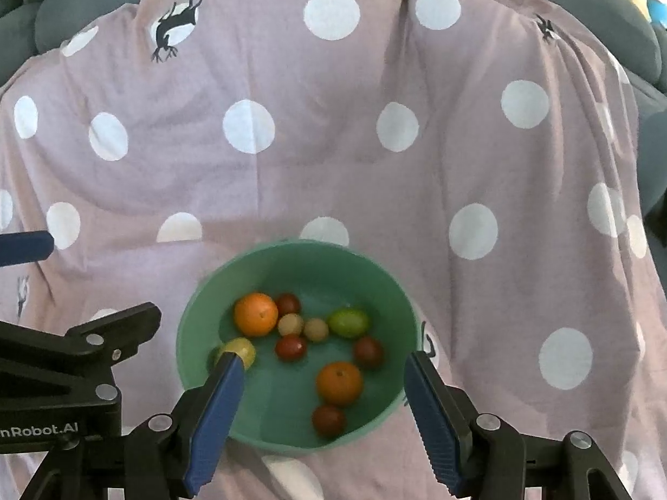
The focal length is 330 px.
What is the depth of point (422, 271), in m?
0.411
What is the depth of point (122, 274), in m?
0.404
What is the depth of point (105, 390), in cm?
8.1
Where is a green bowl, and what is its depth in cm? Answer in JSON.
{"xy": [329, 277], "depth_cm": 34.8}
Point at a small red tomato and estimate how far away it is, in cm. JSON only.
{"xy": [290, 348], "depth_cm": 31.7}
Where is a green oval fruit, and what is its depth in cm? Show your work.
Position in the image: (350, 324)
Opposite edges: (328, 323), (369, 323)
Span in the image = 369 - 328 = 41 px
True span ≈ 4.2 cm
Distance from the camera = focal length × true span / span in the image = 330 × 4.2 / 41 = 33.8 cm
